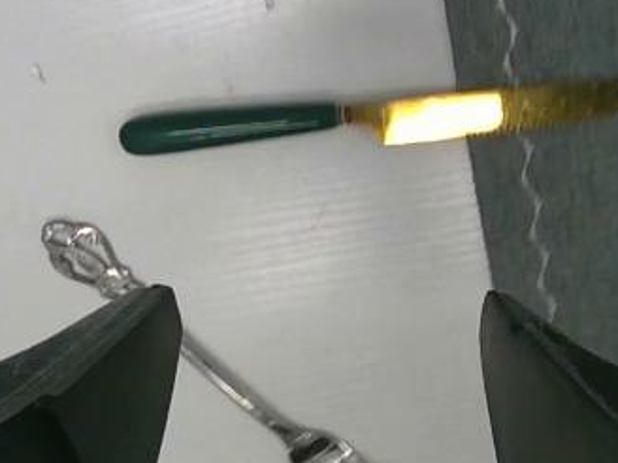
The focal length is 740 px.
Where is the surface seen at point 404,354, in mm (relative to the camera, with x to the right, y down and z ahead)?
(40, 51, 306)

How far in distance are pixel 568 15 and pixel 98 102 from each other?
0.566 feet

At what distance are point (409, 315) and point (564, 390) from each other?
0.21m

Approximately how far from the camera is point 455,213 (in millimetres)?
280

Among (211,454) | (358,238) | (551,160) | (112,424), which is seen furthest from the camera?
(211,454)

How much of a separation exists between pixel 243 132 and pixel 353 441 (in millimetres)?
146

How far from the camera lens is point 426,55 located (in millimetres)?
259

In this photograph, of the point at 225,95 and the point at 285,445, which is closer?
the point at 225,95

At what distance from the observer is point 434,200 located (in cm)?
27.9

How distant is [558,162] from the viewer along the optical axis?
267 mm

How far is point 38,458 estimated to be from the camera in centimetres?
8.8

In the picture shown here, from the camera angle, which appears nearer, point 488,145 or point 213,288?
point 488,145

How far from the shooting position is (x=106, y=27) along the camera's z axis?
10.58 inches

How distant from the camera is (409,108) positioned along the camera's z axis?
0.27 metres

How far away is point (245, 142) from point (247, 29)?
41 millimetres

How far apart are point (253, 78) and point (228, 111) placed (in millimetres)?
15

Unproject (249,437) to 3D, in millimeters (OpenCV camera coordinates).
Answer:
(-26, 91, 330)

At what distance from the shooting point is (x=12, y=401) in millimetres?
88

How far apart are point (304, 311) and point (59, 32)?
141 millimetres

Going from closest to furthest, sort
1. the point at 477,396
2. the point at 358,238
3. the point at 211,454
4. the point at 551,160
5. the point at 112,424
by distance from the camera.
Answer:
the point at 112,424 < the point at 551,160 < the point at 358,238 < the point at 477,396 < the point at 211,454

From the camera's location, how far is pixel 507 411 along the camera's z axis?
11.9 cm

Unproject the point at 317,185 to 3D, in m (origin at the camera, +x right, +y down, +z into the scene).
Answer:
(0.003, -0.018, 0.282)

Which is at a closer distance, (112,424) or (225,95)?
(112,424)
